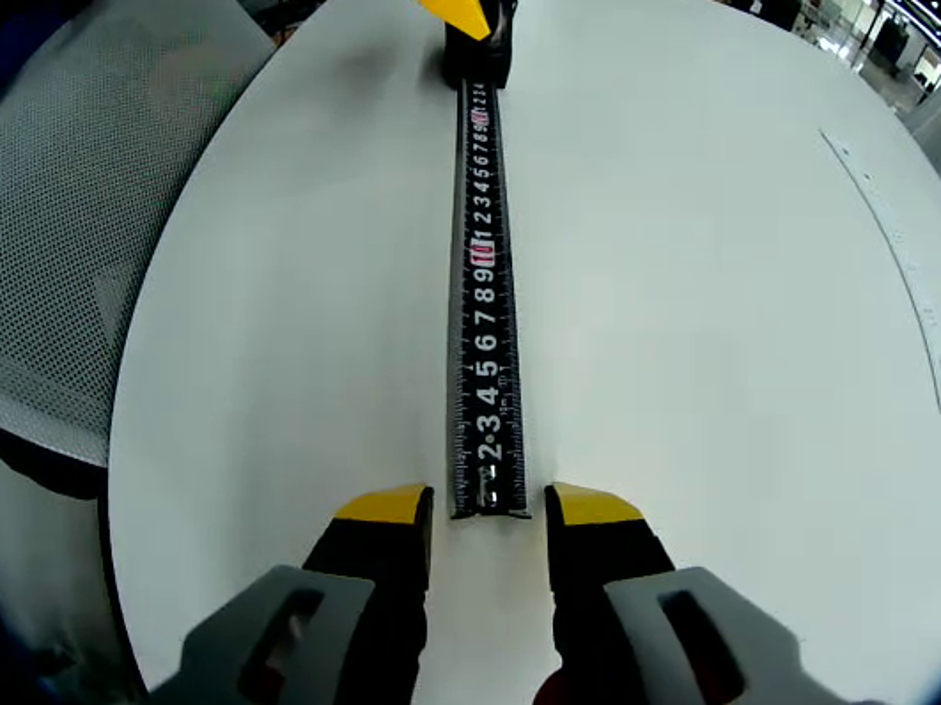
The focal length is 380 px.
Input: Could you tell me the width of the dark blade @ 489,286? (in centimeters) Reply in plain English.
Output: To fit around the dark blade @ 489,286, the fingers should spread 2.4 cm.
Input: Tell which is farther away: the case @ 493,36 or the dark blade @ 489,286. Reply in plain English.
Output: Between the case @ 493,36 and the dark blade @ 489,286, the more distant from the lens is the case.
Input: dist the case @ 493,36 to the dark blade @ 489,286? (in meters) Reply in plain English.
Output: The actual distance between the case @ 493,36 and the dark blade @ 489,286 is close to 0.175 m.
